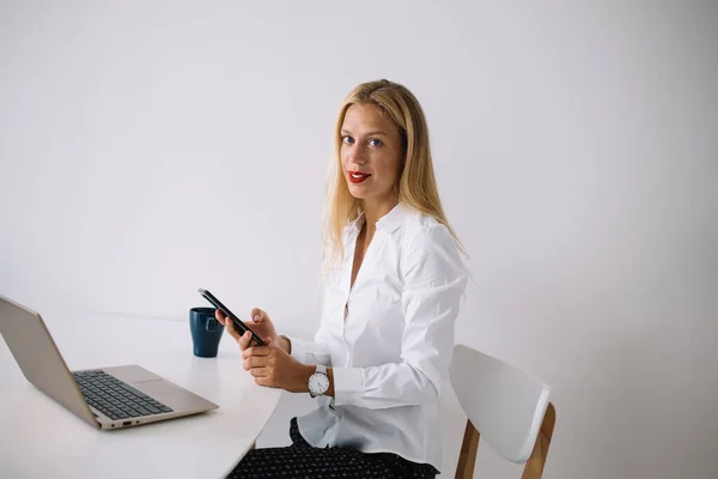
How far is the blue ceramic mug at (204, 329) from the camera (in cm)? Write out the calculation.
Edge pixels: (206, 307), (206, 358)
Real span ≈ 11.2 cm
Span in the image = 358 - 307 = 51 px
Focal length ≈ 650 px
Depth = focal length × real span / span in the image = 650 × 11.2 / 51 = 142.7 cm
